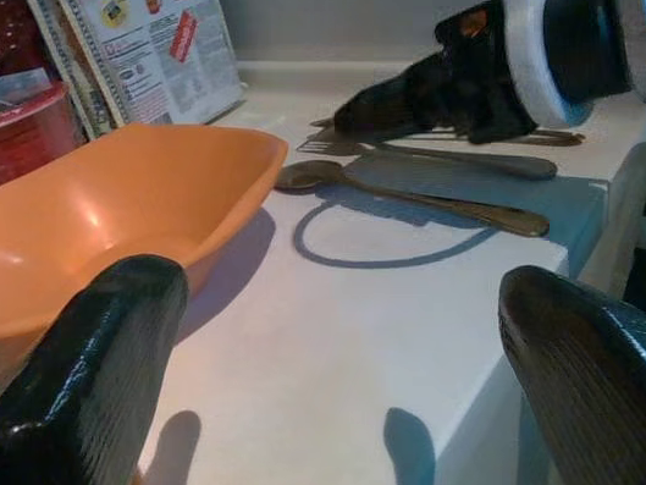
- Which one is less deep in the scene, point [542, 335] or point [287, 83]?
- It's point [542, 335].
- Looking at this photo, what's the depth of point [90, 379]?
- Roughly 0.062 m from the viewpoint.
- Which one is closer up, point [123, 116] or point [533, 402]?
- point [533, 402]
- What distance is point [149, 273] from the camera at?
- Roughly 0.087 m.
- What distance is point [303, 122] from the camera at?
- 0.441 m from the camera.
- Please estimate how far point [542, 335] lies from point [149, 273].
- Approximately 0.069 m.
